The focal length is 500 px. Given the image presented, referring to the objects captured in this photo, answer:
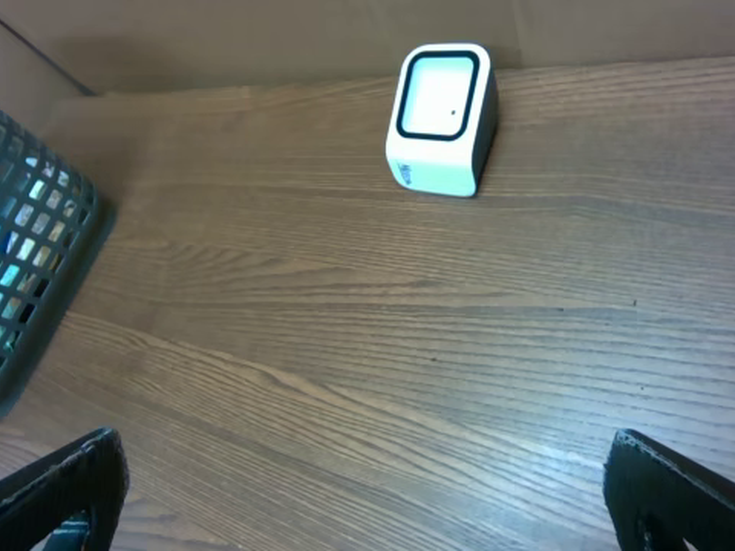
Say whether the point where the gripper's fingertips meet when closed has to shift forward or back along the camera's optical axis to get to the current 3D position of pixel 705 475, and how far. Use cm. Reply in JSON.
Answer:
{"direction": "back", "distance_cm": 2.3}

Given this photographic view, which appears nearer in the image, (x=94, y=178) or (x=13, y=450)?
(x=13, y=450)

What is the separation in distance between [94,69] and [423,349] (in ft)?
2.610

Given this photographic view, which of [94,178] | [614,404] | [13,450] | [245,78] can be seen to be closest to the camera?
[614,404]

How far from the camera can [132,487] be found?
0.524 metres

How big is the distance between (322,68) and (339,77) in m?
0.025

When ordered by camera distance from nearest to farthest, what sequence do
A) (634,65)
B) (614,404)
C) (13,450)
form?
(614,404)
(634,65)
(13,450)

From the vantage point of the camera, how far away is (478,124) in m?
0.450

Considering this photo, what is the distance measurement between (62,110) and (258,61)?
1.596 ft

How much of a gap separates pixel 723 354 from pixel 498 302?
0.169m

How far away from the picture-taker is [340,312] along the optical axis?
505mm

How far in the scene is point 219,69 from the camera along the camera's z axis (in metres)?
0.728

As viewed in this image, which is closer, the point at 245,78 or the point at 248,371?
the point at 248,371

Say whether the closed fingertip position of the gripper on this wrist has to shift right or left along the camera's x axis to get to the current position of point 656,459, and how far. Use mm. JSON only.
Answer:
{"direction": "right", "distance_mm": 47}

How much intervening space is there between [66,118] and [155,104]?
235mm

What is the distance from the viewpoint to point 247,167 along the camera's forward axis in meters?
0.649

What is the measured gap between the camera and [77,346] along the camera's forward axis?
646 millimetres

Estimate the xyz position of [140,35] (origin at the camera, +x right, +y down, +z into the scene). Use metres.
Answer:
(-0.333, -0.351, 0.718)

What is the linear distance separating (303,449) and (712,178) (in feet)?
1.400

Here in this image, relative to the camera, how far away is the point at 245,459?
0.484 meters

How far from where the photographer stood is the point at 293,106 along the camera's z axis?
65.9 centimetres

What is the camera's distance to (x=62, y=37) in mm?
804

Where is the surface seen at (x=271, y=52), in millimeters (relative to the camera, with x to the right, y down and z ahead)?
(-127, -295, 653)

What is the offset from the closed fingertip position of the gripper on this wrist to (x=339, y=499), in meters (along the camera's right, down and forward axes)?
(-0.024, 0.161, 0.337)

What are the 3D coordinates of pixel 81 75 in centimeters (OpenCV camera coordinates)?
(-52.6, -36.8, 90.1)

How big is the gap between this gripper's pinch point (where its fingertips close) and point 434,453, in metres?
0.345

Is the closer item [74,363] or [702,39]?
[702,39]
